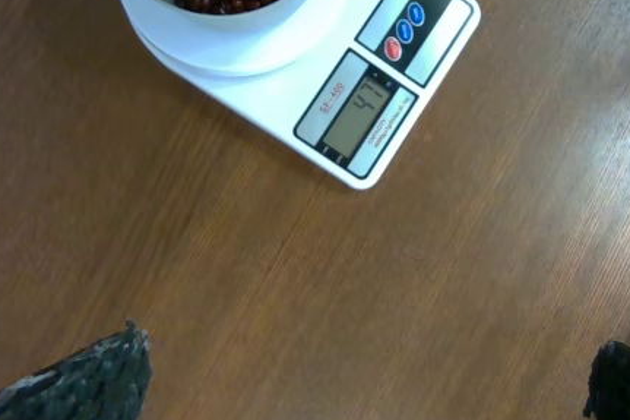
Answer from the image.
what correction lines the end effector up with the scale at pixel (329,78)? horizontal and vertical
left: 1.2 in, then up: 0.2 in
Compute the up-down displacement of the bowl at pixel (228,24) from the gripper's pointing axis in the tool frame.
up: 1.7 in
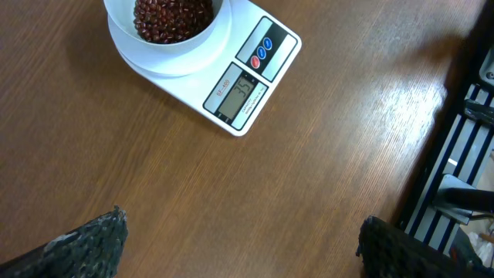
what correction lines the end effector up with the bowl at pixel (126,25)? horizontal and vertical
left: 5.0 in, then up: 2.5 in
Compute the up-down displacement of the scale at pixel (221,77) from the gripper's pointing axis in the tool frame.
up: 0.2 in
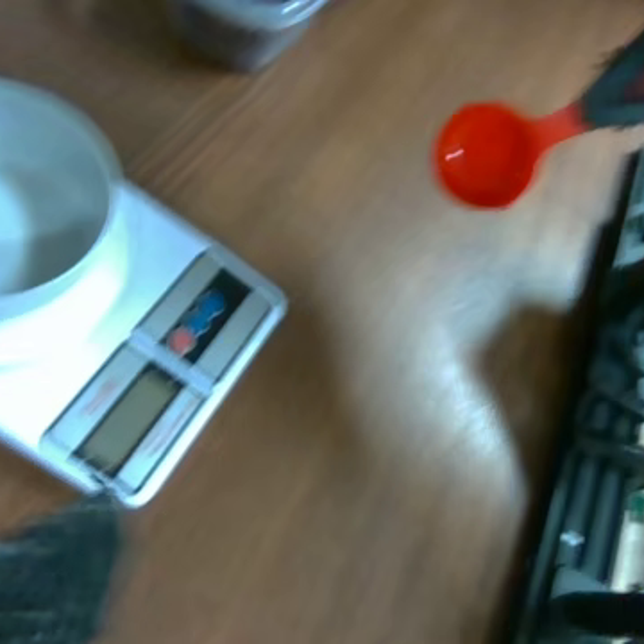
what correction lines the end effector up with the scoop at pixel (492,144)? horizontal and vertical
right: 2.1 in, then up: 0.8 in
